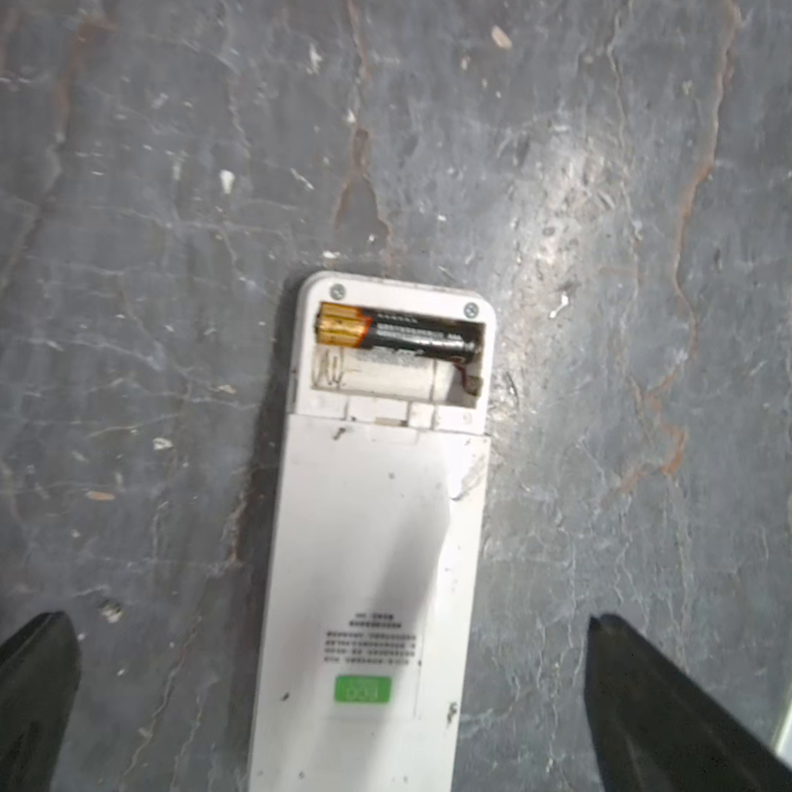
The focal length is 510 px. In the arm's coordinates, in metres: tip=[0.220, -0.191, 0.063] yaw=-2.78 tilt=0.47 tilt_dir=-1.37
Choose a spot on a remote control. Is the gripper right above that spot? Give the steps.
Remote control: pixel (368, 547)
Spot straight below the gripper: (307, 565)
Error right in the image ≈ 0.015 m
Error up in the image ≈ 0.004 m
Image right, in the arm's axes = (cos(yaw), sin(yaw)) = (cos(-2.78), sin(-2.78)) = (-0.935, -0.354)
Image up, in the arm's axes = (-sin(yaw), cos(yaw)) = (0.354, -0.935)
Move = error right × image right + error up × image up = 0.015 × (-0.935, -0.354) + 0.004 × (0.354, -0.935) = (-0.013, -0.009) m
Goal = tip + move = (0.220, -0.191) + (-0.013, -0.009) = (0.207, -0.200) m
Distance to move = √((-0.013)² + (-0.009)²) = 0.016 m
Lined up (within 0.02 m)? 0.016 < 0.02, so yes
